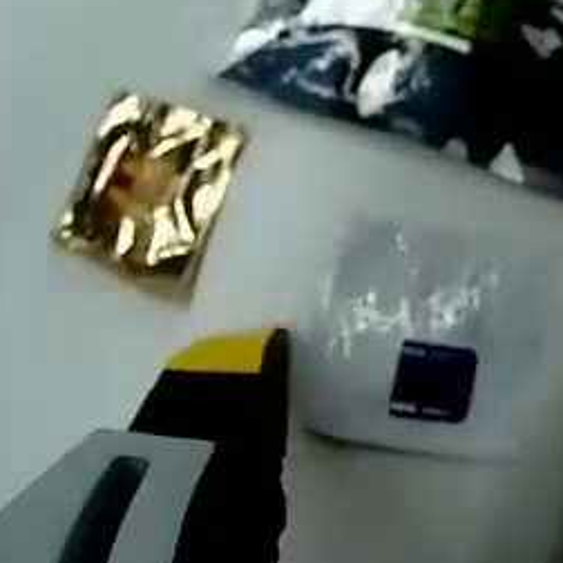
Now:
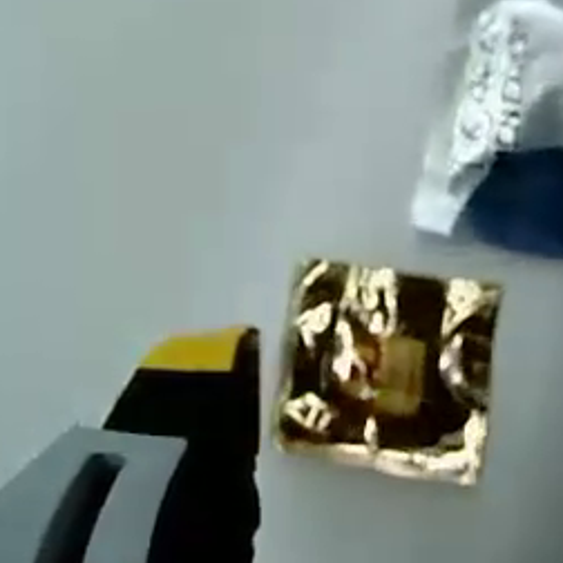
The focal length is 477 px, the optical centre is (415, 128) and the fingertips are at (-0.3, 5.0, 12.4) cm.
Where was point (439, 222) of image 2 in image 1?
[224, 73]
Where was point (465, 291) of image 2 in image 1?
[223, 129]
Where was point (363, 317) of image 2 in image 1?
[135, 139]
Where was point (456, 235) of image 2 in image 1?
[236, 86]
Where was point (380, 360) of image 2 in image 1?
[138, 176]
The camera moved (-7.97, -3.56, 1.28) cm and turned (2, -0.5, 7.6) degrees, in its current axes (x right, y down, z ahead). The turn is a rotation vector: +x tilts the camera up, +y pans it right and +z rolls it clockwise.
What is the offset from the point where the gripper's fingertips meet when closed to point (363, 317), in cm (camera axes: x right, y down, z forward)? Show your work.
In image 1: (135, 139)
Lens distortion: too large to triangulate
Estimated depth ≈ 13.8 cm
Right of the camera ≈ -1.6 cm
Down from the camera ≈ 5.8 cm
Offset = (right, down, depth) − fingertips = (-1.6, 5.8, 13.8) − (-0.3, 5.0, 12.4) = (-1.3, 0.8, 1.4) cm
Would the fingertips close on that exact spot? maybe
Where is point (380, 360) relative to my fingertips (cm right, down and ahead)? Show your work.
In image 1: (138, 176)
Lens distortion: too large to triangulate
Estimated depth ≈ 13.1 cm
Right of the camera ≈ -1.0 cm
Down from the camera ≈ 7.0 cm
Offset = (right, down, depth) − fingertips = (-1.0, 7.0, 13.1) − (-0.3, 5.0, 12.4) = (-0.7, 2.0, 0.7) cm
Would the fingertips close on that exact spot? no
